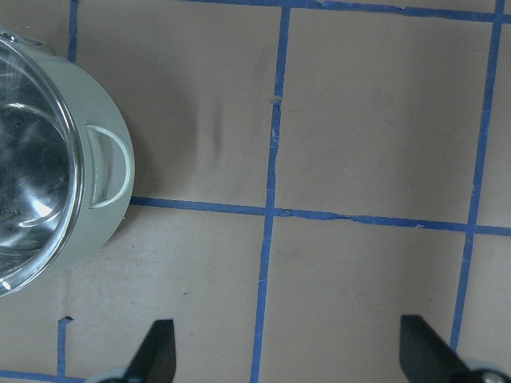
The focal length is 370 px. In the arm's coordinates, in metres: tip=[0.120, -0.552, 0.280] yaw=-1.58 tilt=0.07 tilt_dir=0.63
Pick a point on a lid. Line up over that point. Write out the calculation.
Lid: at (40, 144)
Where the gripper would land: (277, 232)
Offset right in the image ≈ -0.252 m
Offset up in the image ≈ 0.104 m
Image right, in the arm's axes = (cos(yaw), sin(yaw)) = (cos(-1.58), sin(-1.58)) = (-0.009, -1.000)
Image up, in the arm's axes = (-sin(yaw), cos(yaw)) = (1.000, -0.009)
Move = offset right × image right + offset up × image up = -0.252 × (-0.009, -1.000) + 0.104 × (1.000, -0.009) = (0.106, 0.251) m
Target = tip + move = (0.120, -0.552) + (0.106, 0.251) = (0.226, -0.301) m
Distance to move = √(0.106² + 0.251²) = 0.272 m
Lined up to begin with (within 0.02 m)? 0.272 ≥ 0.02, so no
